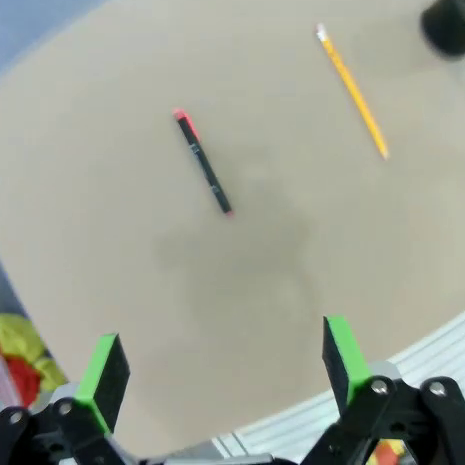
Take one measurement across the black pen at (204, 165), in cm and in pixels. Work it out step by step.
True size: about 13.8 cm
Opposite edges: (178, 109), (229, 215)
Size in pixels = sqrt((229 - 178)^2 + (215 - 109)^2) = 118 px
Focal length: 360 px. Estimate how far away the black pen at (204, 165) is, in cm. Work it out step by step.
Distance = focal length * true size / size in pixels = 360 * 13.8 / 118 = 42.1 cm
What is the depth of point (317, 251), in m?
0.416
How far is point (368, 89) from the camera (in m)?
0.388
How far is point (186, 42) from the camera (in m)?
0.403
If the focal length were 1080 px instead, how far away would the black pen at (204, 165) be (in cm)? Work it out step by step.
Distance = focal length * true size / size in pixels = 1080 * 13.8 / 118 = 126.3 cm
